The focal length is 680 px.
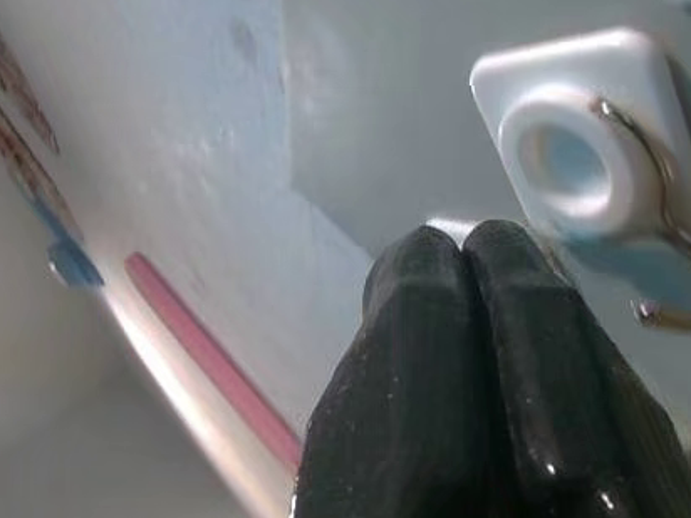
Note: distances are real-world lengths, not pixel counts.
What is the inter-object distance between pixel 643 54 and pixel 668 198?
26 millimetres

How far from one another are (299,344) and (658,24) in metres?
0.337

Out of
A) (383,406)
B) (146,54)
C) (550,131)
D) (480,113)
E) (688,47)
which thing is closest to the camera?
(383,406)

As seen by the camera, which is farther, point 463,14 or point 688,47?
point 463,14

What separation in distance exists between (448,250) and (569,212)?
1.68 inches

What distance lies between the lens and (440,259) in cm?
8.3

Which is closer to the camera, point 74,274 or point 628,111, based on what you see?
point 628,111

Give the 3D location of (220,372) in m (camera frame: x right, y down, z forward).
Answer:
(-0.130, 0.120, 0.746)

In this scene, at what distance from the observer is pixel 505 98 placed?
124mm

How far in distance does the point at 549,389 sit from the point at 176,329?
76.8 centimetres

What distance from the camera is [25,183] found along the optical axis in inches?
39.92

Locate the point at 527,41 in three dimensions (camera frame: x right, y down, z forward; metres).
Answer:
(0.033, -0.040, 0.119)

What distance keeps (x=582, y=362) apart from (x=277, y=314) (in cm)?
35.4

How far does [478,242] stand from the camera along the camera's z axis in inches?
3.84

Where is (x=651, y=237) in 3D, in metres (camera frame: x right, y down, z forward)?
(0.055, -0.004, 0.117)

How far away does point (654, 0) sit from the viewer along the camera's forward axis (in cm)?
9.3

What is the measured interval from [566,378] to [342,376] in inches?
0.84

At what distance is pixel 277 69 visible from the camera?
0.222 metres

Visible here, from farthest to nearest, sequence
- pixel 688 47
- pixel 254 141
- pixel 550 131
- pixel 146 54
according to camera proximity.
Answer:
pixel 146 54 → pixel 254 141 → pixel 550 131 → pixel 688 47

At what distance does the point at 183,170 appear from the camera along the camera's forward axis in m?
0.402

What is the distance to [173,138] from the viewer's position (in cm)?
38.7

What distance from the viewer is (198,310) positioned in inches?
27.16

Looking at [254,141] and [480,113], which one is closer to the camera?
[480,113]
